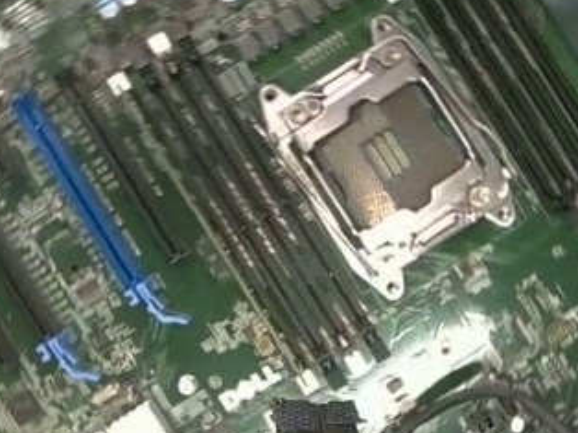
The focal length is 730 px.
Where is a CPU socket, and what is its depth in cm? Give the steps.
Position in the image: (383, 148)
Opposite edges: (335, 69), (445, 237)
Apparent size = √((445 − 335)² + (237 − 69)²) = 201 px
Physical size ≈ 8.3 cm
Distance = focal length × physical size / apparent size = 730 × 8.3 / 201 = 30.1 cm
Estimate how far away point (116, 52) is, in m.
0.304
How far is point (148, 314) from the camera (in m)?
0.299
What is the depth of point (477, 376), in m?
0.301
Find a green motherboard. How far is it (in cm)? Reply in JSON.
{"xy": [102, 205], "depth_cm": 29.6}
